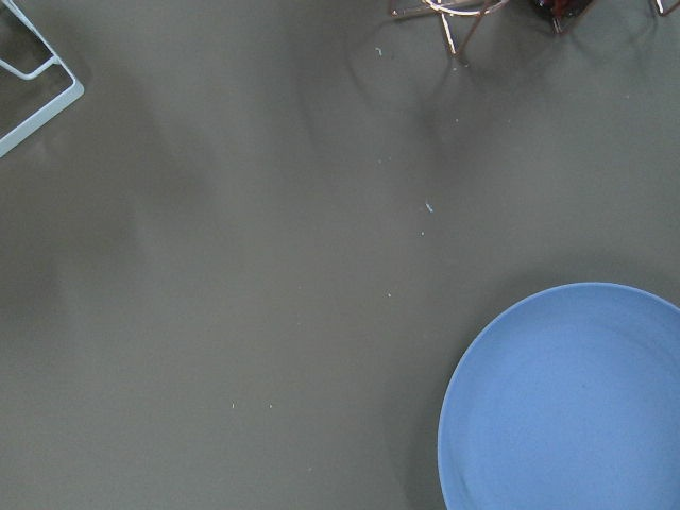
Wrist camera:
Point <135, 103> appears at a camera distance of 37.1cm.
Point <239, 104> has a depth from the camera of 37.5cm.
Point <6, 186> and point <270, 423> sit about 25.8cm from each other.
